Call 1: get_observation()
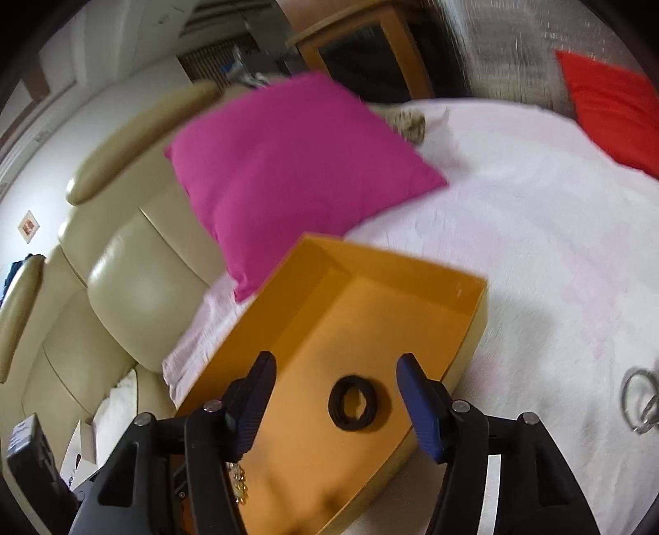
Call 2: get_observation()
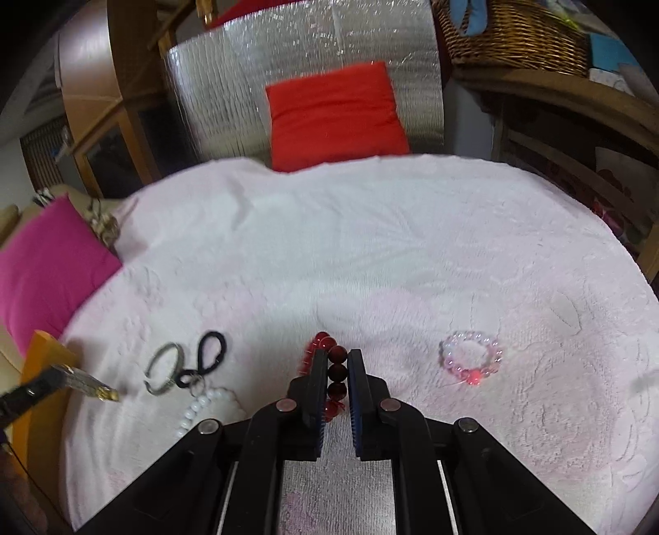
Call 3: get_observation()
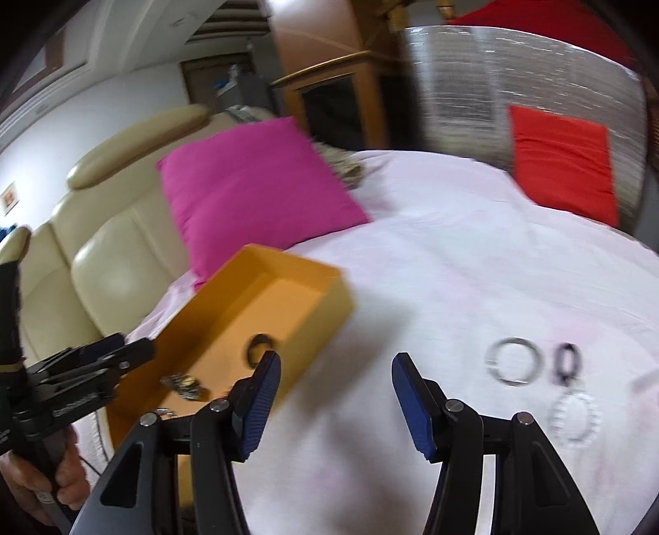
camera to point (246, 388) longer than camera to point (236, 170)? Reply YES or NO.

NO

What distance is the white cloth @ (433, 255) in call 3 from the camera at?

~36.9 cm

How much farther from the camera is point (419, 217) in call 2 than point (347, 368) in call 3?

4.0 cm

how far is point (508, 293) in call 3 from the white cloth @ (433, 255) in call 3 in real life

~13.3 cm

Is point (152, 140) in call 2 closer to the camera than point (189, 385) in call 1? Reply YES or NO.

NO

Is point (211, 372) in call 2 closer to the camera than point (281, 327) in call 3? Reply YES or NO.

YES

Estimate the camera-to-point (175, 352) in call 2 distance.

~22.0 cm

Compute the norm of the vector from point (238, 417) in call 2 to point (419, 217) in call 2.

~29.4 cm

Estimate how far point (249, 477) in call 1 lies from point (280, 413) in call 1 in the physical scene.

~8.0 cm

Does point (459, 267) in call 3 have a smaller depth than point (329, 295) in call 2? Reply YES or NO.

NO

